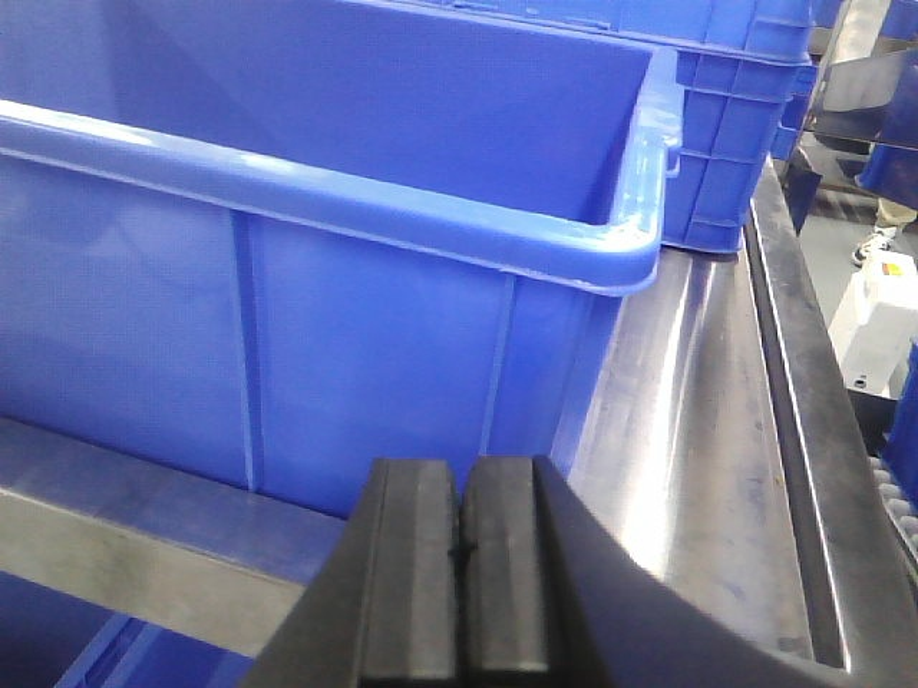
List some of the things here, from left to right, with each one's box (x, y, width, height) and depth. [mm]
- blue plastic bin: [0, 0, 681, 515], 250 mm
- blue plastic bin: [406, 0, 406, 252], 533 mm
- blue plastic bin: [882, 344, 36, 163], 936 mm

